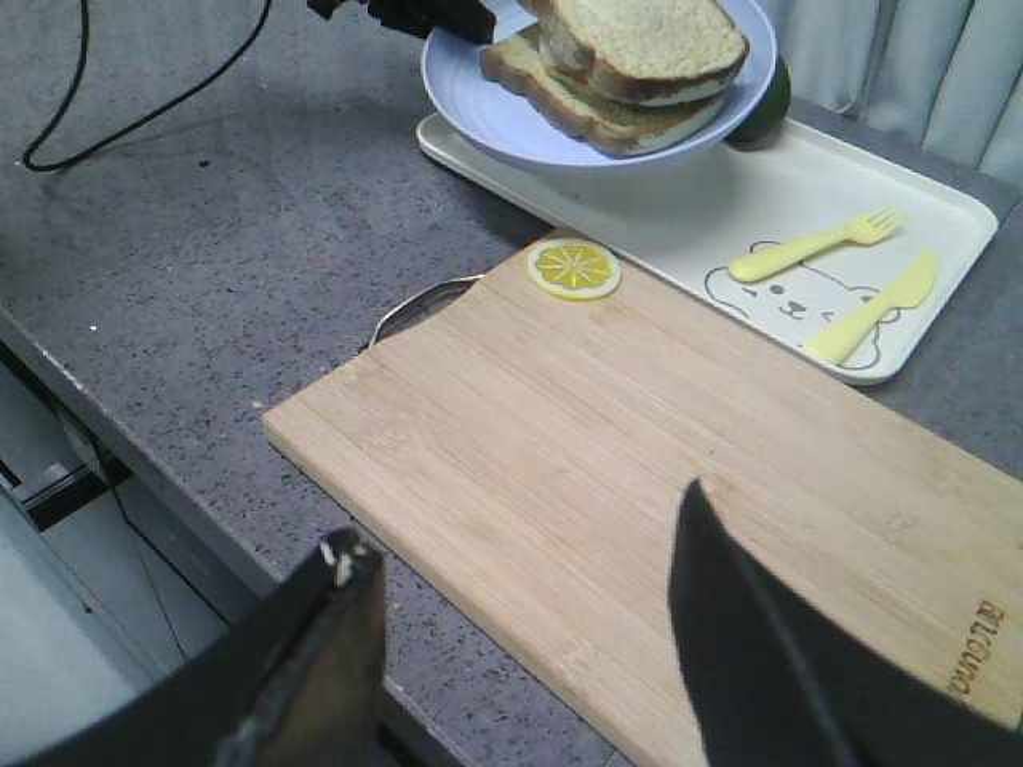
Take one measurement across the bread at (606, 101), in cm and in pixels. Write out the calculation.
Physical span: about 15.2 cm
Edge pixels: (481, 54), (689, 133)
Span in the image = sqrt((689 - 481)^2 + (133 - 54)^2) = 222 px
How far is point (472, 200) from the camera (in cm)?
55.6
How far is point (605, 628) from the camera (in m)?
0.318
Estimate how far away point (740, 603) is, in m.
0.087
